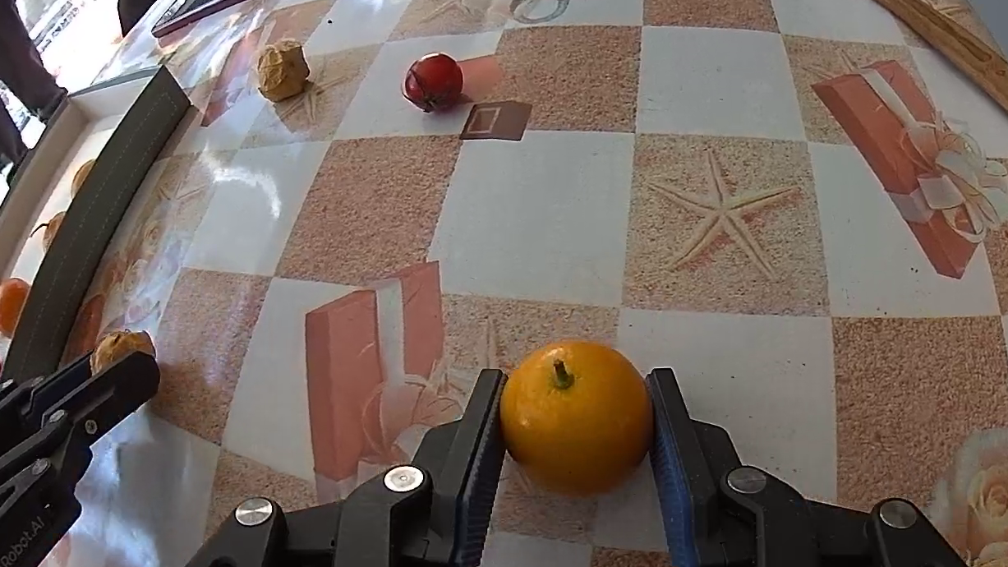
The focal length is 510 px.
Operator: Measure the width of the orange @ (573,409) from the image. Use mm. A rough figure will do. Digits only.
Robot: 30
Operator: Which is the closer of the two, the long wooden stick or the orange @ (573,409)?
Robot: orange
